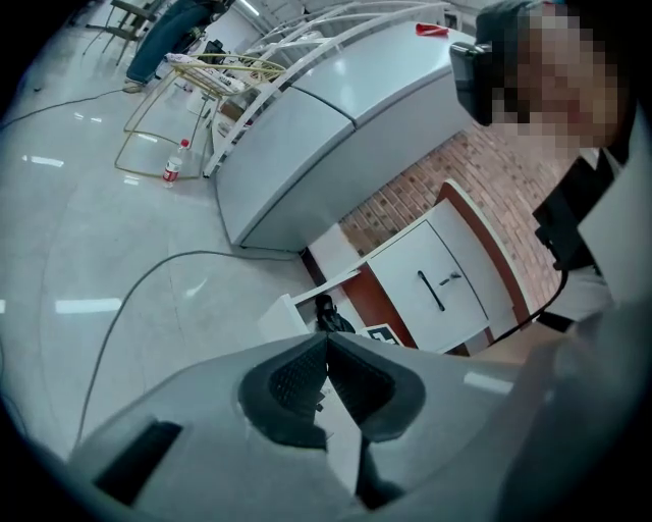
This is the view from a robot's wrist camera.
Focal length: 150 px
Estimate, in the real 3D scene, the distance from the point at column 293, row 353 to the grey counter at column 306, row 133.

58.2 centimetres.

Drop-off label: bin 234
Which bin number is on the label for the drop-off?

Bin 234

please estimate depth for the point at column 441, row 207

31.9 centimetres.

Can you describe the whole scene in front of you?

The view is a tilted, wide-angle look at a room with a glossy light floor, cables running across it, and a bottle with a red cap near a gold-coloured wire frame. White cabinets and a brick-patterned surface fill the middle and right, and a person with a blurred face is at the upper right. Another person in blue trousers is partly visible at the upper left.

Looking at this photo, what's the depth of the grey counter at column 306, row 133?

42.2 centimetres.

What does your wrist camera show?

It shows a bright indoor room with a shiny pale floor, white furniture, a bottle on the floor, and dark gripper jaws in the foreground.

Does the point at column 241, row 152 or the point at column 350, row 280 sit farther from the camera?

The point at column 241, row 152.

